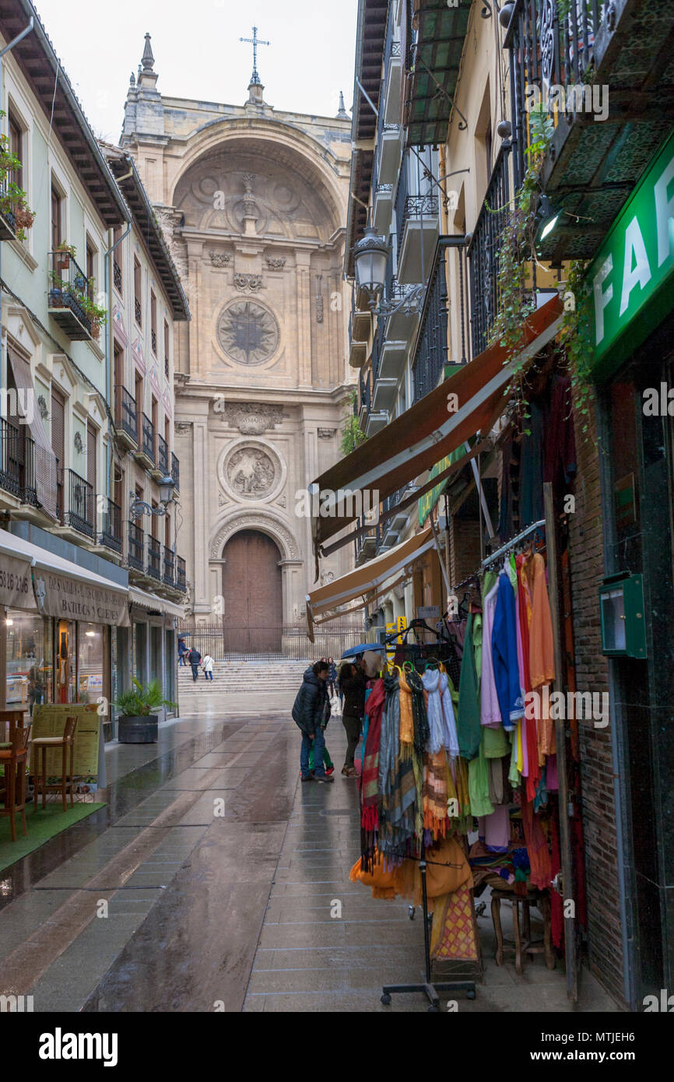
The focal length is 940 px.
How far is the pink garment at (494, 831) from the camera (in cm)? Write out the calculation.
Edges: (496, 805), (496, 851)
Actual span ≈ 25.6 cm
Apparent span = 851 − 805 = 46 px
Depth = focal length × actual span / apparent span = 940 × 25.6 / 46 = 523.1 cm
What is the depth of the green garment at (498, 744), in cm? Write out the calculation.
Edges: (501, 725), (501, 758)
Actual span ≈ 17.2 cm
Apparent span = 758 − 725 = 33 px
Depth = focal length × actual span / apparent span = 940 × 17.2 / 33 = 489.9 cm
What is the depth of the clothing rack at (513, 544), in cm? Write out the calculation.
Edges: (481, 567), (545, 520)
Actual span ≈ 45.8 cm
Apparent span = √((545 − 481)² + (567 − 520)²) = 79 px
Depth = focal length × actual span / apparent span = 940 × 45.8 / 79 = 545.0 cm
